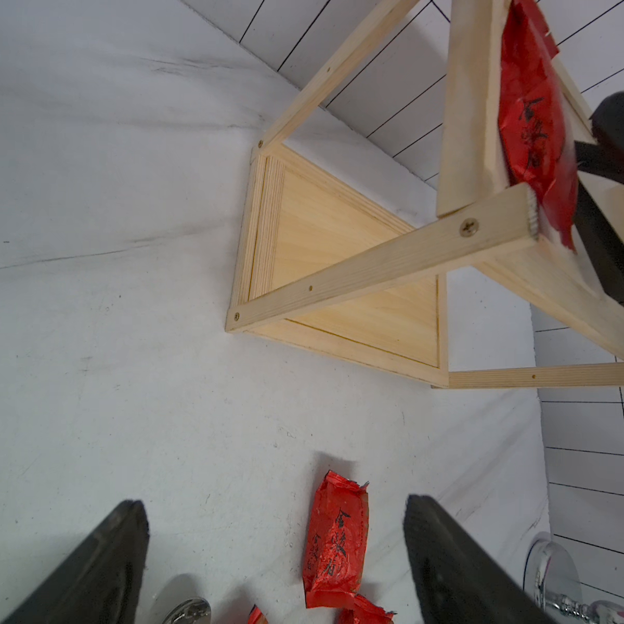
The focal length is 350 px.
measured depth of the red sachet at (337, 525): 30 centimetres
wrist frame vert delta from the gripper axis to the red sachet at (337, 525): 20 centimetres down
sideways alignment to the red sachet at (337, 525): 6 centimetres right
